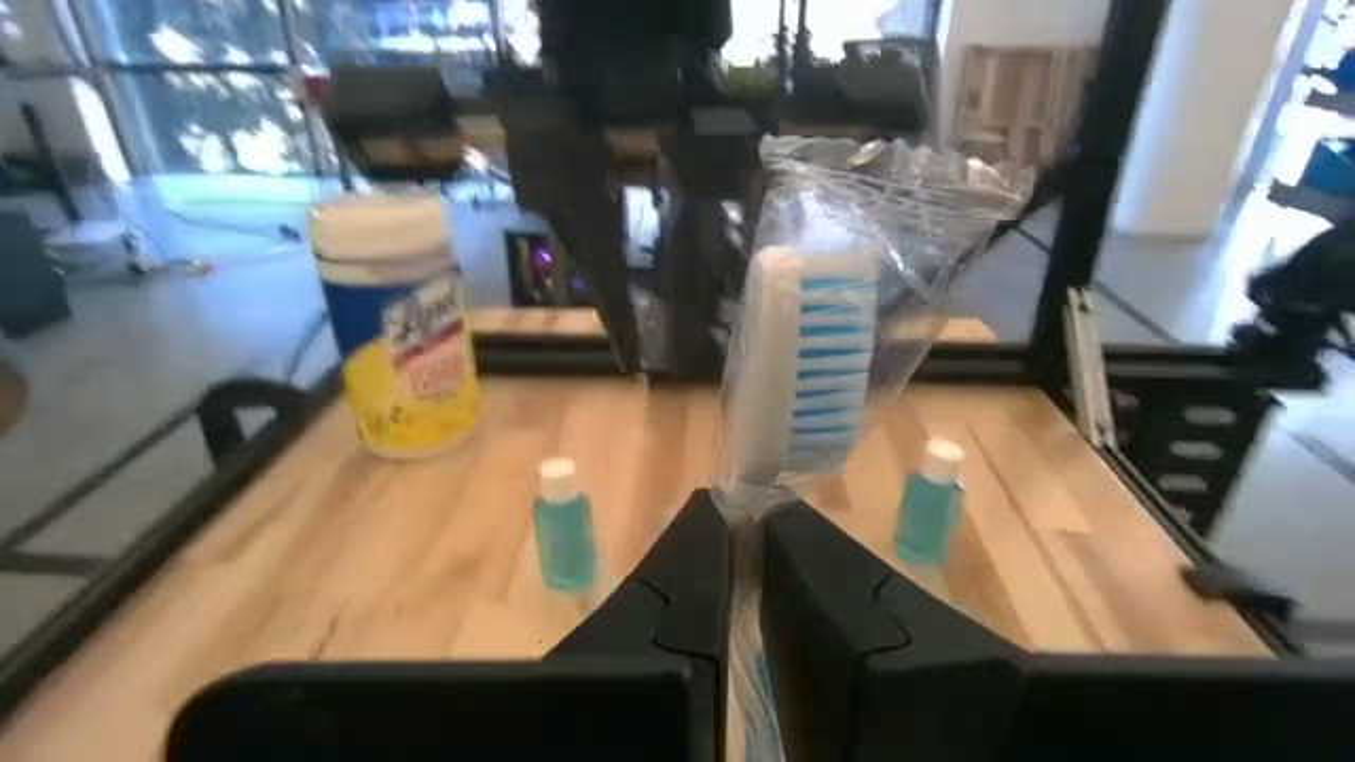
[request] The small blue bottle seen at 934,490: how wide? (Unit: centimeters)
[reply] 3.7
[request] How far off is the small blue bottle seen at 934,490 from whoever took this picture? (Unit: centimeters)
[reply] 44.6
